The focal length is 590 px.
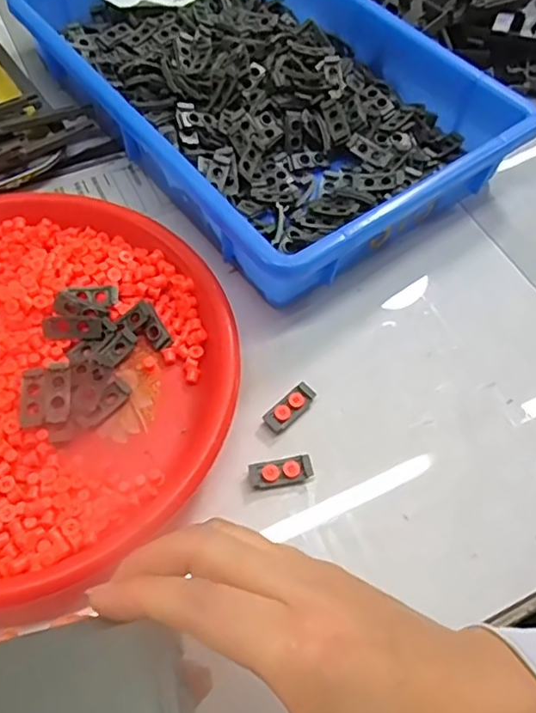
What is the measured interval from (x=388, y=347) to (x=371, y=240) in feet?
0.250

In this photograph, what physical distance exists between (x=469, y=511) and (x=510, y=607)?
51 mm

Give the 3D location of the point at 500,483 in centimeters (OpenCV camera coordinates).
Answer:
(13.2, 7.2, 34.6)

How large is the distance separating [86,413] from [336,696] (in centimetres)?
21.9

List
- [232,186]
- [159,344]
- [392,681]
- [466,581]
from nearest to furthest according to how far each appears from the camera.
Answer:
[392,681], [466,581], [159,344], [232,186]

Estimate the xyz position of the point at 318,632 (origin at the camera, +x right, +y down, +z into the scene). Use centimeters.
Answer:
(1.5, 8.1, 17.5)

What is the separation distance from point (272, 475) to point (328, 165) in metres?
0.258

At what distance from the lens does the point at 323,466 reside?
0.339m

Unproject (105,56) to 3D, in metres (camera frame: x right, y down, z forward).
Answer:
(-0.133, -0.247, 0.468)

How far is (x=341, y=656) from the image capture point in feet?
0.565

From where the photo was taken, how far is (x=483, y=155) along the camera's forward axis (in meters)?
0.418

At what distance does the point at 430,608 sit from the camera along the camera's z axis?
0.312 metres

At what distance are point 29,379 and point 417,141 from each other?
34.3 cm

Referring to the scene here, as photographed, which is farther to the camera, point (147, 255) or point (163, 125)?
point (163, 125)

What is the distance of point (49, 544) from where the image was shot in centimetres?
30.1

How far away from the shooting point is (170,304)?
1.251 ft

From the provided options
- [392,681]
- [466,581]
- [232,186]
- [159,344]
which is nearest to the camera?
[392,681]

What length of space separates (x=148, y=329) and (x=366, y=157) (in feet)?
0.730

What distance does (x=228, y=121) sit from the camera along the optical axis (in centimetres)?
45.1

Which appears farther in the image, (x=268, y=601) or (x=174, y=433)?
(x=174, y=433)

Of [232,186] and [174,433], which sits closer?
[174,433]

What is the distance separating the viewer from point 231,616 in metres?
0.179

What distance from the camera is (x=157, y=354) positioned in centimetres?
36.4
